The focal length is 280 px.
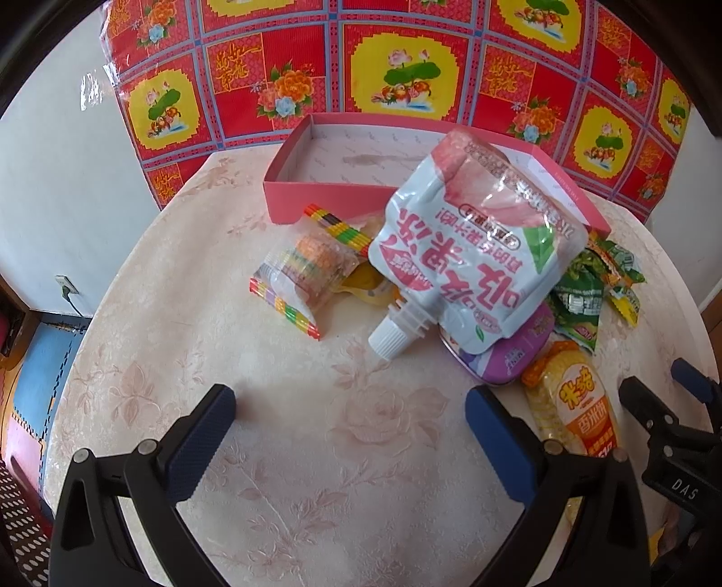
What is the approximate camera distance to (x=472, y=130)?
0.811 feet

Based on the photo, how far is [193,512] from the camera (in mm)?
78

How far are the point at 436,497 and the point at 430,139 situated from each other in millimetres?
325

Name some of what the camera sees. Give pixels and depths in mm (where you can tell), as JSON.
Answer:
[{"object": "yellow rice-cracker pack", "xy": [578, 407]}, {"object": "clear striped candy bag", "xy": [303, 271]}, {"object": "white spouted pouch", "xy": [474, 253], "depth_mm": 90}, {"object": "empty pink box", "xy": [325, 199], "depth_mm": 160}, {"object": "purple tin", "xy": [510, 357], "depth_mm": 104}]

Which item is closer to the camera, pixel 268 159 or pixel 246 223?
pixel 246 223

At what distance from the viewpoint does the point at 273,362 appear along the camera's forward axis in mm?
121

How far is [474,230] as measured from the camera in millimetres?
89

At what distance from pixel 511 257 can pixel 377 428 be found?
0.083 meters

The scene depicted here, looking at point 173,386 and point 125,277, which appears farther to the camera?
point 125,277

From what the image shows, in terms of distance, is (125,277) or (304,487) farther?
(125,277)

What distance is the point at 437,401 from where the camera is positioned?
0.111m

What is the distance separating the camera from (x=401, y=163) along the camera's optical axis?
0.232 meters

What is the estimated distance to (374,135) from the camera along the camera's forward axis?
0.870 ft

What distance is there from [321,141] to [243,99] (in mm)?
108

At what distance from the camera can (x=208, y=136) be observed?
262 mm

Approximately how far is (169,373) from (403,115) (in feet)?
1.037

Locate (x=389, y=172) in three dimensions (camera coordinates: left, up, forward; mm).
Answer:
(-35, 118, 219)

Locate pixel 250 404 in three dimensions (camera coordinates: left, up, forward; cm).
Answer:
(4.3, -4.2, 10.9)
